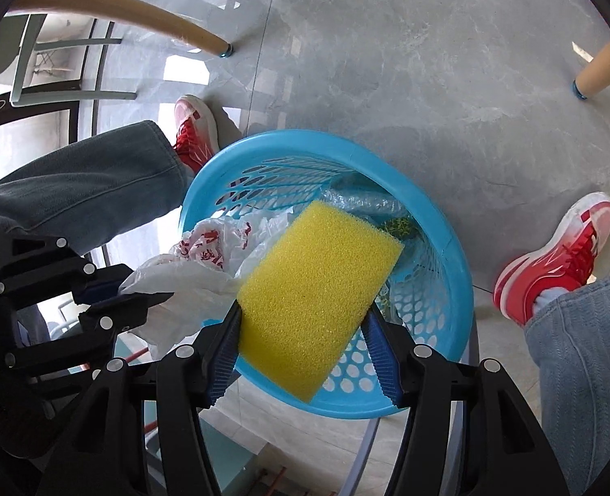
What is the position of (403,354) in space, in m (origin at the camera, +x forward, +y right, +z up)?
(0.076, 0.034, -0.036)

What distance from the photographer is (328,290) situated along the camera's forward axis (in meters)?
0.109

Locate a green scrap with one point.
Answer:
(399, 227)

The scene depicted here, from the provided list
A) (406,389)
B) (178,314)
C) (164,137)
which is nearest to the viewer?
(406,389)

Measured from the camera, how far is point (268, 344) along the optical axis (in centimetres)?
10.2

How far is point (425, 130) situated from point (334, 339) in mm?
331

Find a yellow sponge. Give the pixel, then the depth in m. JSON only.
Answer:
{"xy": [317, 290], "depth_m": 0.110}

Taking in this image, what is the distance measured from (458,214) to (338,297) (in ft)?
1.022

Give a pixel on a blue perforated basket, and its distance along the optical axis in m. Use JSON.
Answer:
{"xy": [447, 245], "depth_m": 0.117}

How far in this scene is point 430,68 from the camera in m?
0.259

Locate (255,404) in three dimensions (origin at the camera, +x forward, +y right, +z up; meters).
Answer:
(0.807, -0.186, -0.597)

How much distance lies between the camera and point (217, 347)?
0.081 metres

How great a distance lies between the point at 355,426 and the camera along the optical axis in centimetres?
60.1

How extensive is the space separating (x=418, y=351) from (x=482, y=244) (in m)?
0.340

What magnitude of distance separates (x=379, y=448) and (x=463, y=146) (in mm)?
873

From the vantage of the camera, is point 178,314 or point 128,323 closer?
point 128,323

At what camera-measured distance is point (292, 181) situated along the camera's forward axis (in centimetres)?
29.1

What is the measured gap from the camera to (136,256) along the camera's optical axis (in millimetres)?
866

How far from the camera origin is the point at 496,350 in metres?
0.348

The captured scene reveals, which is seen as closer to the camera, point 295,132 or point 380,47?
point 295,132
